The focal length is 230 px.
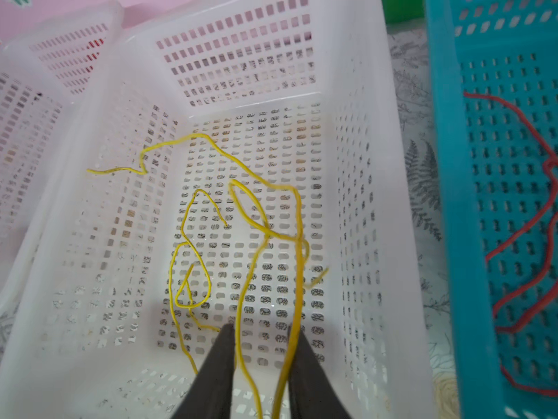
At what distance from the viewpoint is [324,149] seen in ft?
0.816

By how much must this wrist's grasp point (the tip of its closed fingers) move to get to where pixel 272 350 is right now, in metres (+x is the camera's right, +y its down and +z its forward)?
(0.002, 0.066, 0.111)

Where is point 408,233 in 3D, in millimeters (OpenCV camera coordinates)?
(59, 10, 114)

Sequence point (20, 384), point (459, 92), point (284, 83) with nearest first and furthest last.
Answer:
point (459, 92)
point (20, 384)
point (284, 83)

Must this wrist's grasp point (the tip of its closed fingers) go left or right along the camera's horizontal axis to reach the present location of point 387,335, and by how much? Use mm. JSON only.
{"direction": "right", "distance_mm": 57}

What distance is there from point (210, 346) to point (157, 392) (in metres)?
0.051

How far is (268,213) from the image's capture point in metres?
0.244

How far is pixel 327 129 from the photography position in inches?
9.92

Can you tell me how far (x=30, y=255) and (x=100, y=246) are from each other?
1.95 inches

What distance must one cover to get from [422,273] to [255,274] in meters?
0.144

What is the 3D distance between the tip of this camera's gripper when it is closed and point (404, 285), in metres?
0.067

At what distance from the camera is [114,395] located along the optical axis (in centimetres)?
17.9

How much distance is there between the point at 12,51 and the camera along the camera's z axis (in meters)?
0.321

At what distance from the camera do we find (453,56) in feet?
0.445

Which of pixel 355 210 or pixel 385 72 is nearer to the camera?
pixel 385 72

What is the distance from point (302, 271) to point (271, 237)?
0.145ft

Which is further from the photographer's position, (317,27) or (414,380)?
(317,27)

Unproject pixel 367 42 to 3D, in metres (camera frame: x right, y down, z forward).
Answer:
(0.056, -0.100, 0.153)

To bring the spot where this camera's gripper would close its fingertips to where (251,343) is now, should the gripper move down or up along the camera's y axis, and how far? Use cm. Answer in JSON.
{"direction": "down", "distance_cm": 6.5}

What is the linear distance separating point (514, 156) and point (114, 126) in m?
0.368

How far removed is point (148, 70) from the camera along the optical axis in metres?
0.256

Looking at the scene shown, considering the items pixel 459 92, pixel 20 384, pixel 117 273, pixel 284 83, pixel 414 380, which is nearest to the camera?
pixel 414 380

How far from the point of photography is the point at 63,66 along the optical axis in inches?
13.45

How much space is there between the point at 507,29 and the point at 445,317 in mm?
250

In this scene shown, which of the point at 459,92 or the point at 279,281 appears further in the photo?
the point at 279,281

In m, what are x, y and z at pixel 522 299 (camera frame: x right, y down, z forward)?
(0.172, 0.060, 0.183)

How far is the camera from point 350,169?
182 mm
